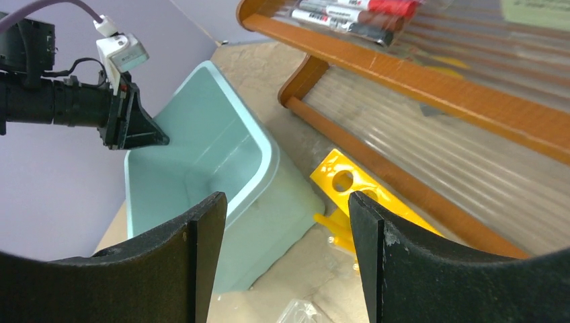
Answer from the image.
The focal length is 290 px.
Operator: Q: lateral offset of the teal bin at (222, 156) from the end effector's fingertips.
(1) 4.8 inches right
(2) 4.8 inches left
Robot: (2)
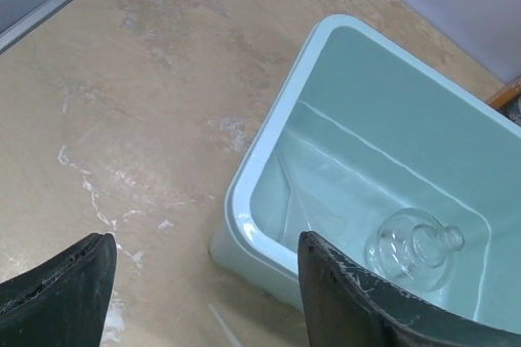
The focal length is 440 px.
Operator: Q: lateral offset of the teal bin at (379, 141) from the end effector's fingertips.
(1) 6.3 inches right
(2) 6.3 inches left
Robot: (1)
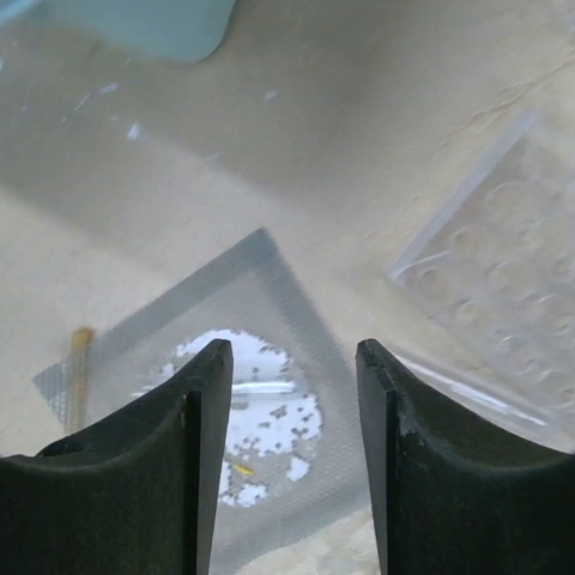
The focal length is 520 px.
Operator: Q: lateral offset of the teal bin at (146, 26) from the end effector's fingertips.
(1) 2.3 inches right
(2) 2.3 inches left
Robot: (2)
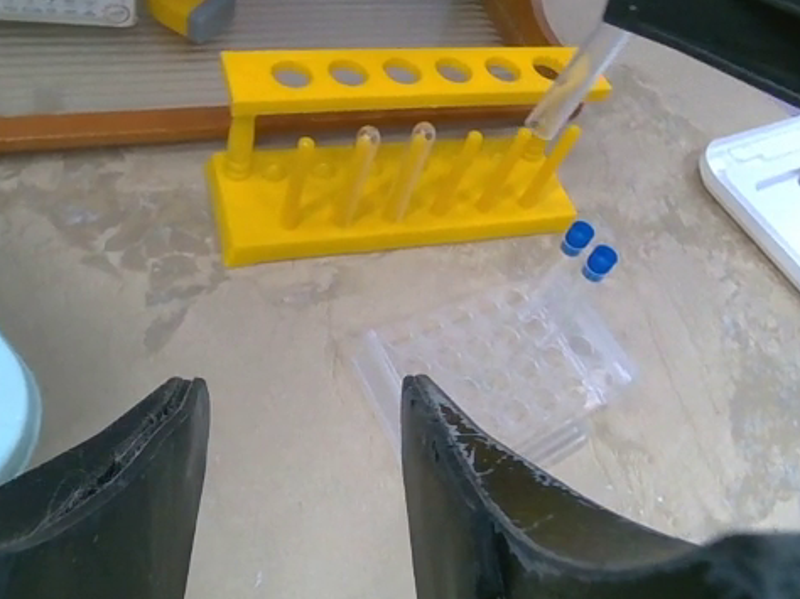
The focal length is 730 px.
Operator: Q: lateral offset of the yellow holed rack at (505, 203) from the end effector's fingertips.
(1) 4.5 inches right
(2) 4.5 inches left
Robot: (1)
